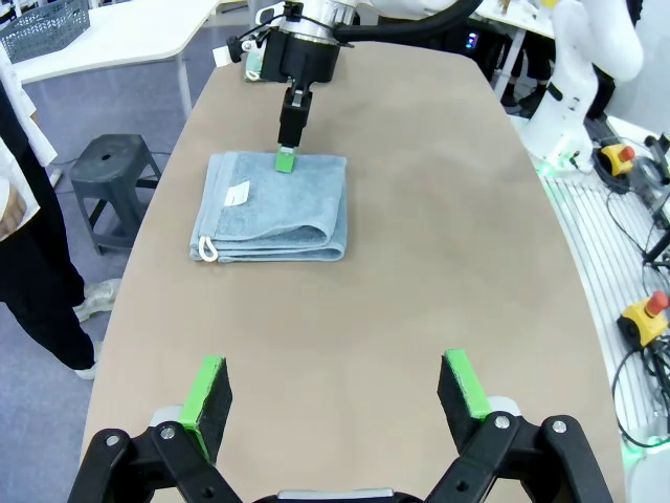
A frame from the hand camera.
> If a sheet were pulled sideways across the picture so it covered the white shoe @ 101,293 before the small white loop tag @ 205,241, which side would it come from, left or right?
left
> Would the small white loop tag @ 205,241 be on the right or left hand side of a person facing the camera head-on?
right
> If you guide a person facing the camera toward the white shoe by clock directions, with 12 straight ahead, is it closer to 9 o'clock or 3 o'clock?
3 o'clock
